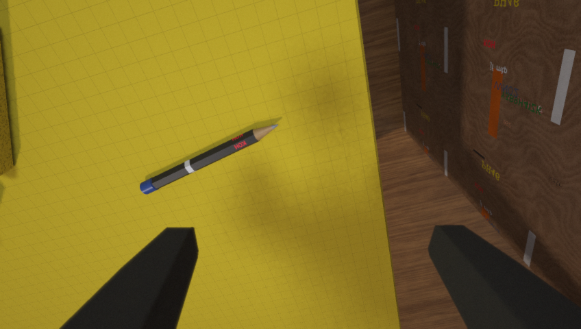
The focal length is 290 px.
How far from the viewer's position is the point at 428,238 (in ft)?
3.980

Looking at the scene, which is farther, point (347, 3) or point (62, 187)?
point (62, 187)

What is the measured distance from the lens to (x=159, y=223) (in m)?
0.252

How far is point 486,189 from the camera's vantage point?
21.49 inches

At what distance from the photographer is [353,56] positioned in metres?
0.186

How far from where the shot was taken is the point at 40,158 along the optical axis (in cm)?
21.8

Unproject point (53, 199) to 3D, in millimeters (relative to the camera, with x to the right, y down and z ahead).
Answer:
(-194, 28, 237)

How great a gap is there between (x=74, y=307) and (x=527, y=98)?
0.604 metres

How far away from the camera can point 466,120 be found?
0.554 metres

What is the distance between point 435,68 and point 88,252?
2.255ft

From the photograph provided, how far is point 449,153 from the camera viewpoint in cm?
66.7

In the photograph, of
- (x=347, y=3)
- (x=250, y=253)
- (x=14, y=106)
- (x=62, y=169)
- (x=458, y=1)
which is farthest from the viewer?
(x=458, y=1)

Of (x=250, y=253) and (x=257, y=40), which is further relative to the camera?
(x=250, y=253)

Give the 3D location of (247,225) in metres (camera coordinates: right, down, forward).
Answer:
(-0.038, 0.054, 0.256)

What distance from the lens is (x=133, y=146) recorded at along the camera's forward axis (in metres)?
0.215

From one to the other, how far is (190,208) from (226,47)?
0.444ft

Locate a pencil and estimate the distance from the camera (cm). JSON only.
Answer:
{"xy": [205, 159], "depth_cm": 21.0}

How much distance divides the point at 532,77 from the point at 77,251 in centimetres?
55.2
